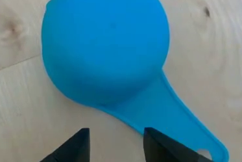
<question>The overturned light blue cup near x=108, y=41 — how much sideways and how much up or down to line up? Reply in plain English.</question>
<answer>The offset is 0.5 centimetres to the left and 4.8 centimetres up.</answer>
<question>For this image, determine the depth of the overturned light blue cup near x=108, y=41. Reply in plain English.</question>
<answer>9.0 centimetres from the camera.</answer>
